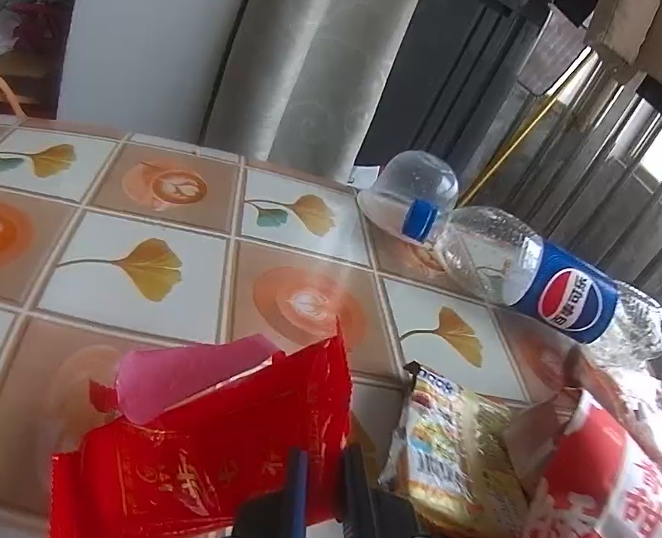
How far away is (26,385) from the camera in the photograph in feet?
0.501

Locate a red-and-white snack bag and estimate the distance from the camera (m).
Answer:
(632,521), 0.133 m

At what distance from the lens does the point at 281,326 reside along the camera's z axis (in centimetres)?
23.7

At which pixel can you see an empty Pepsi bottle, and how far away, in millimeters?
[528, 272], 316 millimeters

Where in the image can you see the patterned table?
(14, 264)

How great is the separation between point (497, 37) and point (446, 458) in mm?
854

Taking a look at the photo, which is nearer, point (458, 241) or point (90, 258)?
point (90, 258)

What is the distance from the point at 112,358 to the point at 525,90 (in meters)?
1.346

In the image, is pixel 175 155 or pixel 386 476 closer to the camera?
pixel 386 476

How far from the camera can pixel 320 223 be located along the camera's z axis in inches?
13.16

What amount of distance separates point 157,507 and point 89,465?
27 mm

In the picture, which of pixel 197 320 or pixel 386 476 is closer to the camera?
pixel 386 476

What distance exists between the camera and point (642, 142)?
120.7cm

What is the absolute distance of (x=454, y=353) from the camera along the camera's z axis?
277mm

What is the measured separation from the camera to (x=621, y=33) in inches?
24.48

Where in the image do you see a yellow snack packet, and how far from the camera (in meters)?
(457,460), 0.184 meters

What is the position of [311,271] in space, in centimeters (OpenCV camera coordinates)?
(-1.2, 0.1, 28.6)

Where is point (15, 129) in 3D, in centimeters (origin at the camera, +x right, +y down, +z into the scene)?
(-24.7, -12.4, 29.8)

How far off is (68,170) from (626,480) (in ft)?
1.186

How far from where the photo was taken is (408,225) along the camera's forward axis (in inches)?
13.67

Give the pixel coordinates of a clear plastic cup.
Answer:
[410, 186]

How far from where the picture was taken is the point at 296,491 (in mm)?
95

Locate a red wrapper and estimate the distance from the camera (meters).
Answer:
[196,468], 0.126 meters
